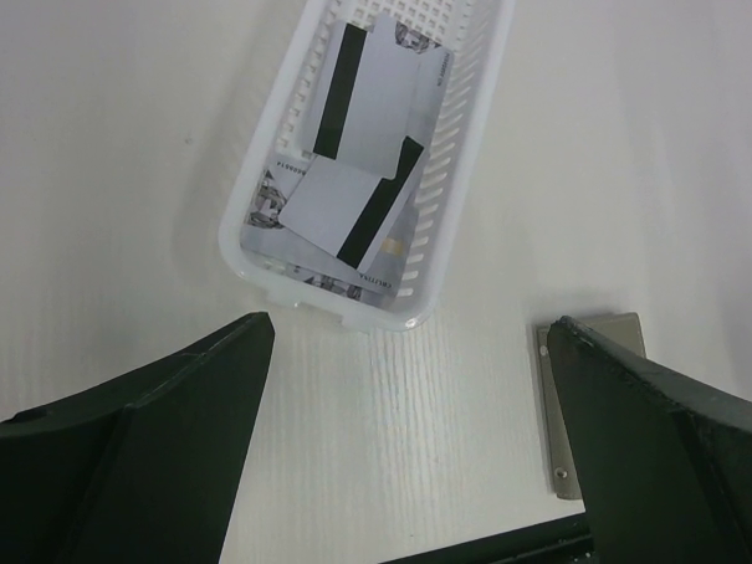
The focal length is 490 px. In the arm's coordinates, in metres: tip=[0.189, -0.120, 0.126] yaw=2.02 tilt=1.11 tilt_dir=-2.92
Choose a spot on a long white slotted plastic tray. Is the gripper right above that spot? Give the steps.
Long white slotted plastic tray: pixel (460, 5)
Going straight down, the gripper lands at: (320, 342)
Error right in the picture ≈ 0.085 m
Error up in the picture ≈ 0.221 m
Picture right, in the arm's axes = (cos(yaw), sin(yaw)) = (cos(2.02), sin(2.02)) = (-0.434, 0.901)
Picture up, in the arm's axes = (-sin(yaw), cos(yaw)) = (-0.901, -0.434)
Move = error right * picture right + error up * picture up = 0.085 * (-0.434, 0.901) + 0.221 * (-0.901, -0.434) = (-0.236, -0.019) m
Target = tip + move = (0.189, -0.120) + (-0.236, -0.019) = (-0.047, -0.139) m
Distance to move = sqrt((-0.236)^2 + (-0.019)^2) = 0.237 m
Lined up (within 0.02 m)? 0.237 >= 0.02, so no
